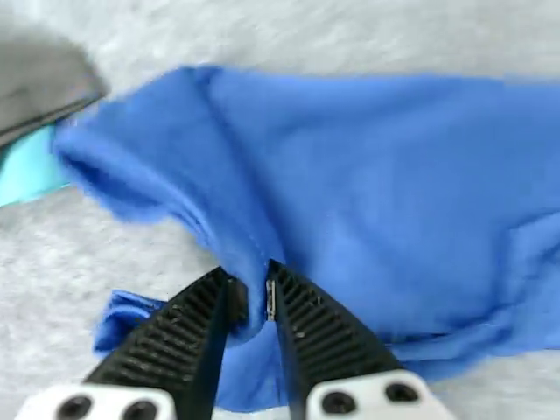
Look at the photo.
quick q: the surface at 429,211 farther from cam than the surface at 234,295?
Yes.
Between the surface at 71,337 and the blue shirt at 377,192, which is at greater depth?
The surface at 71,337.
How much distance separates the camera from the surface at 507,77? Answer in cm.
18.5 centimeters.
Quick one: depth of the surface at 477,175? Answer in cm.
16.7 centimeters.
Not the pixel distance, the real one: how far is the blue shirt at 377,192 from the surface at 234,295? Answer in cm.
8.0 centimeters.
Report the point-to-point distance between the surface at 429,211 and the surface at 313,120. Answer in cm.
6.2 centimeters.
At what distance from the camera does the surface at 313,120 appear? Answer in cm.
16.6 centimeters.
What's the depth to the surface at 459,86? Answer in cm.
16.2 centimeters.
